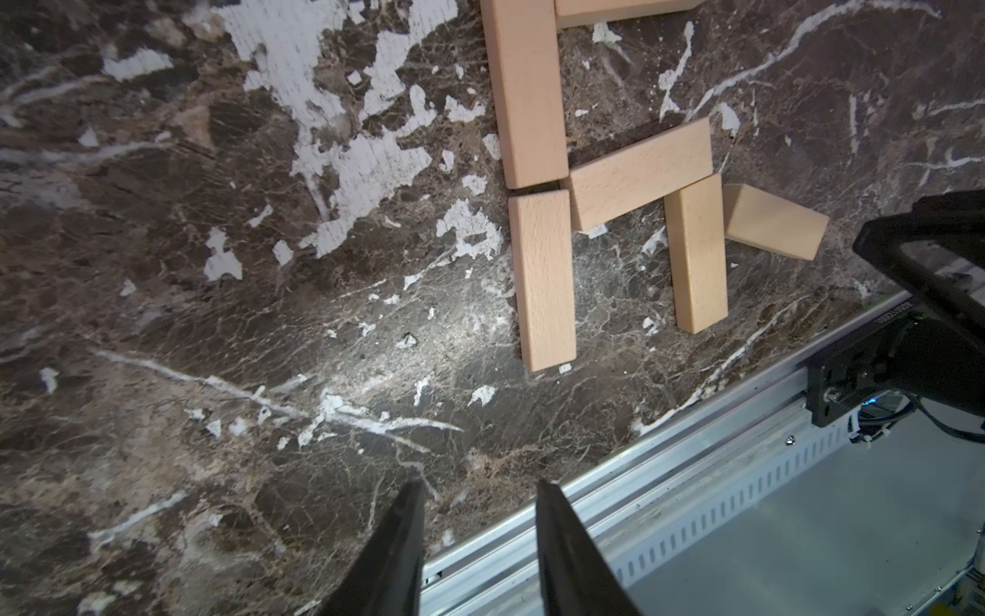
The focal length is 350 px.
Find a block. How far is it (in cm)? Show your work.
Position in the image: (613, 185)
Opposite edges: (628, 145), (652, 200)
Span in pixels = √((652 - 628)² + (200 - 145)²) = 60 px
True span ≈ 3.1 cm
Depth = focal length × true span / span in pixels = 350 × 3.1 / 60 = 18.1 cm
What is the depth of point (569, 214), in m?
0.176
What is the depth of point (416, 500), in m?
0.087
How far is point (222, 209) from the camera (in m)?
0.144
